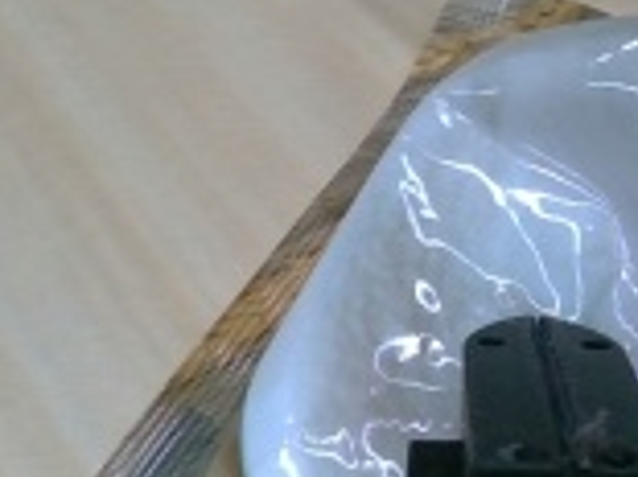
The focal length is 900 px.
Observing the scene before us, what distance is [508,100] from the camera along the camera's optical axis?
132 millimetres

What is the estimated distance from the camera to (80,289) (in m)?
0.161

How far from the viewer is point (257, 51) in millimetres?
180

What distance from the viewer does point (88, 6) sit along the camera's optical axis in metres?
0.195

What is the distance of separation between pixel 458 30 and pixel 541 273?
6.9 centimetres

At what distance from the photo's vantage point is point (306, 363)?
0.118 meters

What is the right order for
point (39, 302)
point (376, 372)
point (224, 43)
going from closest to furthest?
point (376, 372) → point (39, 302) → point (224, 43)

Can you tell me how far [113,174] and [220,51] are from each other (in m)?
0.032

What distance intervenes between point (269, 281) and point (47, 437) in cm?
4.3

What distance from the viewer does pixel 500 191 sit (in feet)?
0.420

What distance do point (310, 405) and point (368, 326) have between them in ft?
0.044

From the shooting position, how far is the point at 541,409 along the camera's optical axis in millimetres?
82

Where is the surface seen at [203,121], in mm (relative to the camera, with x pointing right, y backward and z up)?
(-21, -174, 21)

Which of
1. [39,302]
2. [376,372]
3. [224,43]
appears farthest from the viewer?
[224,43]

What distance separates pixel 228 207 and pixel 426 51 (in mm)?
48

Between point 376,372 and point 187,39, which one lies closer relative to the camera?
point 376,372

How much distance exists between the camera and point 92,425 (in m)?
0.147

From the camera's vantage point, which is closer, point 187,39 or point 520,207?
point 520,207

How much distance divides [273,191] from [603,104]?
2.43 inches

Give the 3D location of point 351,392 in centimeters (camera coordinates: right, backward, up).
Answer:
(0.4, -11.4, -2.0)

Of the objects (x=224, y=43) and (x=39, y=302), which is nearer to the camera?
(x=39, y=302)

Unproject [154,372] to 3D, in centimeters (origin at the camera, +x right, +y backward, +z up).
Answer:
(-2.6, -15.0, -2.2)

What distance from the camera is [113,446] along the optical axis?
0.145 metres
